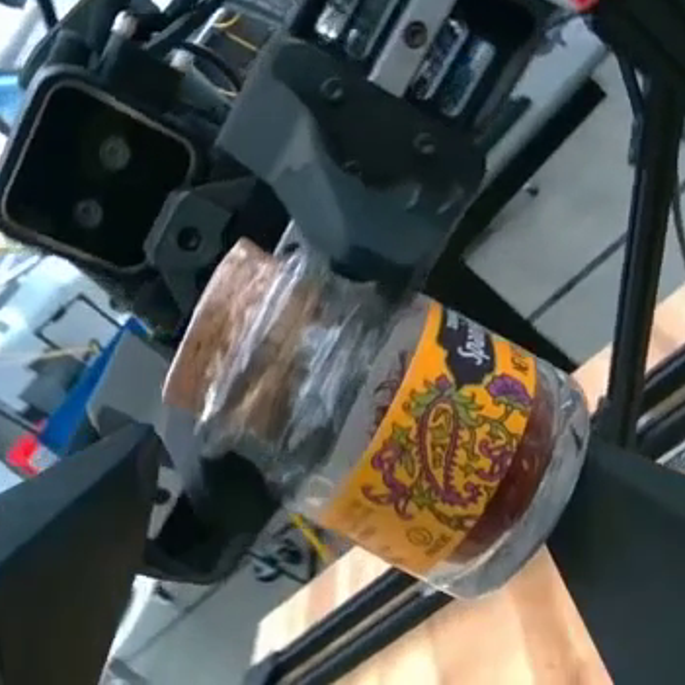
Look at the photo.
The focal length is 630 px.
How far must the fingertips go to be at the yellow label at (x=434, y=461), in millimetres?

24

